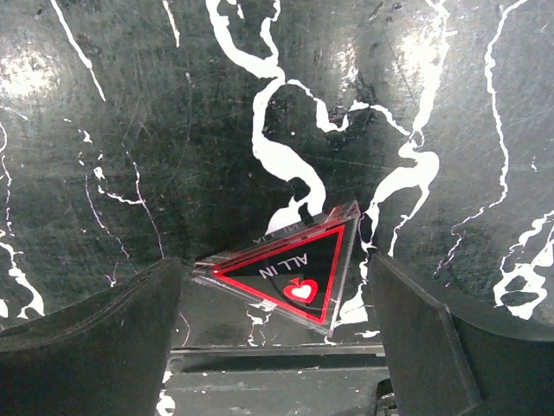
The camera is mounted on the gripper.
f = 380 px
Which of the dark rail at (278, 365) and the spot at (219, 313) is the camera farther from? the dark rail at (278, 365)
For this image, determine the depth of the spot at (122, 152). 127 mm
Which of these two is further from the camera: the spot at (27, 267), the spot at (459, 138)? the spot at (27, 267)
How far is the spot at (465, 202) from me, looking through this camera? 139 mm
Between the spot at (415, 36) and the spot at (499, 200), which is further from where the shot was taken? the spot at (499, 200)
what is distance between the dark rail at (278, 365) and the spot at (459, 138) 154 mm
